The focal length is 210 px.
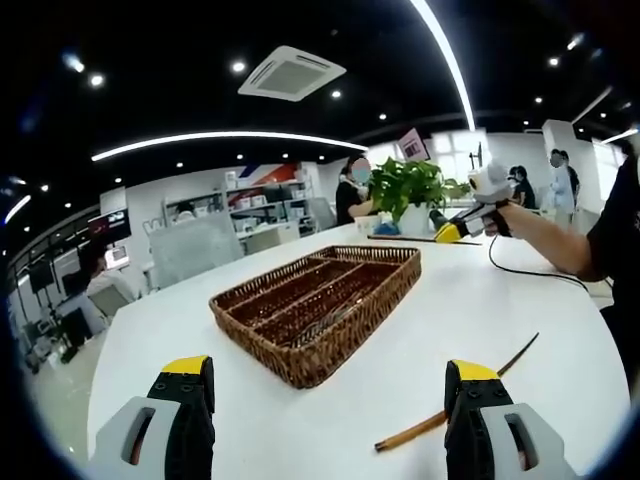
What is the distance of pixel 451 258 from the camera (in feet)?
1.486

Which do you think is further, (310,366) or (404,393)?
(310,366)

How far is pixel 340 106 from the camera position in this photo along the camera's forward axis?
300.9cm

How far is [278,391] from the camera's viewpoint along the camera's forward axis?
17.6 centimetres

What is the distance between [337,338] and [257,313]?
16.6 centimetres

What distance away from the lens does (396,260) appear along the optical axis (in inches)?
17.30

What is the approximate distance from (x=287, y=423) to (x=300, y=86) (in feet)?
9.034

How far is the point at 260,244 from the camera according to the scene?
2869 millimetres

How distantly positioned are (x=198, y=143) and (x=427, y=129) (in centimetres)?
493.8

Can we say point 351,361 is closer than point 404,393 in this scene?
No

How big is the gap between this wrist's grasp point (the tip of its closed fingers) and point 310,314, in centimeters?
16.7

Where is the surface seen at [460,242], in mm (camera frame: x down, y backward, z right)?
(-44, -561, 398)

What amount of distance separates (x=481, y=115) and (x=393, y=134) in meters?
2.205

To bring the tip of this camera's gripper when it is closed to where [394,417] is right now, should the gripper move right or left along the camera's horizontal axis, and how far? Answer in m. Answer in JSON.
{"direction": "right", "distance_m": 0.052}

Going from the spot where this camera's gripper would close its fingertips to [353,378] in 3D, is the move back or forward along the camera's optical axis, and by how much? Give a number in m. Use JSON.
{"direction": "forward", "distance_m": 0.058}

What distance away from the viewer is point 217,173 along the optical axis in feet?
13.548

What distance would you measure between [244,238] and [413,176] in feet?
8.916

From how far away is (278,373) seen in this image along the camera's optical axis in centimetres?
19.3

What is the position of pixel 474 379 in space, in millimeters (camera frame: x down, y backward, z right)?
(55, -66, 64)

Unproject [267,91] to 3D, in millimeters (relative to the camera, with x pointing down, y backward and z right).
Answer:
(-1897, -1785, -729)

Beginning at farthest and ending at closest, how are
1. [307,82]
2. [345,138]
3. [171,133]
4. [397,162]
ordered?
[345,138]
[171,133]
[307,82]
[397,162]

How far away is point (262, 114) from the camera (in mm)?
2745

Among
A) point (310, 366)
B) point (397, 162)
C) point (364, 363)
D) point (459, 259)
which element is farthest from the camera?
point (397, 162)

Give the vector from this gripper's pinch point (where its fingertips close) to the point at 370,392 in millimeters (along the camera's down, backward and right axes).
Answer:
(72, -35, 38)

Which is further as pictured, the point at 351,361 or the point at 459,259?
the point at 459,259

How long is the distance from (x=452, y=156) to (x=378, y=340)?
498.2 centimetres

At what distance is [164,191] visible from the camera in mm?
3224
